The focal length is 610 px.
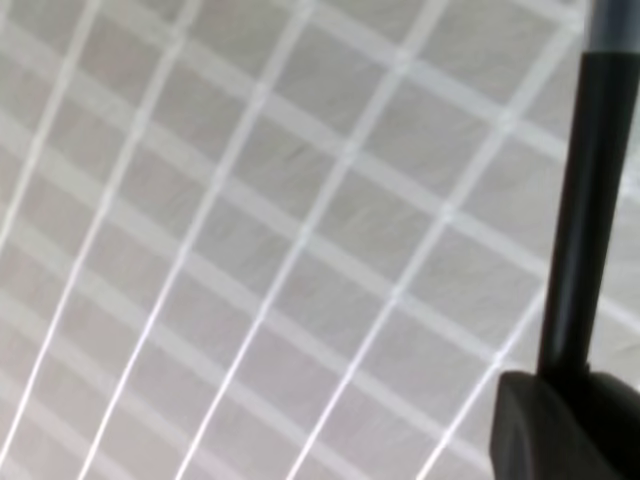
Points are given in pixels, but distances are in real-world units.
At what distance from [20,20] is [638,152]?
0.938ft

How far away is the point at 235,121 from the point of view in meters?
0.271

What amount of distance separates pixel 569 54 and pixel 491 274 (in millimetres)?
86

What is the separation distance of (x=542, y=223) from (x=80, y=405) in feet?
0.780

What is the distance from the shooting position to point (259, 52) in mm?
265

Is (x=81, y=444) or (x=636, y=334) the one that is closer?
(x=636, y=334)

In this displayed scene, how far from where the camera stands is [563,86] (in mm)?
226

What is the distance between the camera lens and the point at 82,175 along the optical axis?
30.2cm

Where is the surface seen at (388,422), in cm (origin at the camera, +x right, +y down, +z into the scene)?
(3.4, 6.9, 25.7)

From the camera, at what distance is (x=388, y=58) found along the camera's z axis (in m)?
0.247

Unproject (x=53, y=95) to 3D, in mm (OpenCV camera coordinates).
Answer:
(-126, -80, 303)

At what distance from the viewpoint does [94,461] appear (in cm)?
31.3

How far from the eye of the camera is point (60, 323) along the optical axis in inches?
12.34

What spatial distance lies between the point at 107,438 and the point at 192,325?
7.8cm

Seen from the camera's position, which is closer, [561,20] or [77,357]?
[561,20]

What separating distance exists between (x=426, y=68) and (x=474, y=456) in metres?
0.156

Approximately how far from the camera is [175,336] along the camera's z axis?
0.953 feet

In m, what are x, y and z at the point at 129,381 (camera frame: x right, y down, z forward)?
(-0.089, 0.061, 0.302)

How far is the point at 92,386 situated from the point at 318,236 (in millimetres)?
144

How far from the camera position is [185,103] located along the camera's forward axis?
0.915ft
